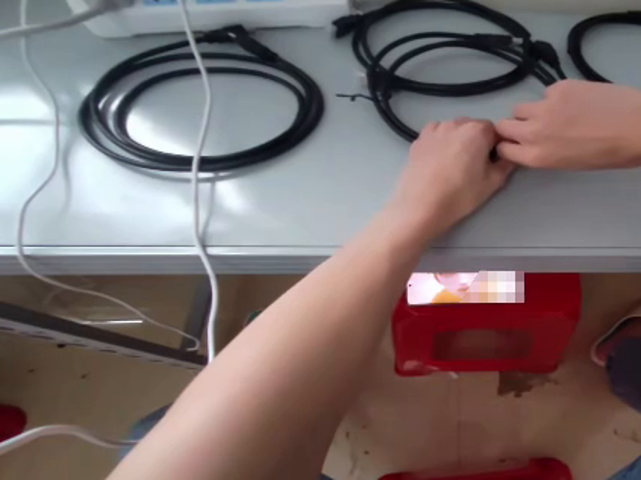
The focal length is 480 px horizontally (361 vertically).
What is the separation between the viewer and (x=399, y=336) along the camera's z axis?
814 millimetres

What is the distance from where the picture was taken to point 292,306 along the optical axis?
0.806ft

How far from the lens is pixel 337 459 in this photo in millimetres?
981

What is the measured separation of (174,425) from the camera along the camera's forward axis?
0.618 ft

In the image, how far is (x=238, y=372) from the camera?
0.206m

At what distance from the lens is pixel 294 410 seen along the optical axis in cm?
19.3

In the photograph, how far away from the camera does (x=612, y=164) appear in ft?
0.892

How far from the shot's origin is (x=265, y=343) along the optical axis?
0.719 feet

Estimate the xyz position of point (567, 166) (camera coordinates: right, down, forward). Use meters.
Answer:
(0.157, -0.069, 0.295)

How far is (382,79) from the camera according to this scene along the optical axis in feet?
1.474
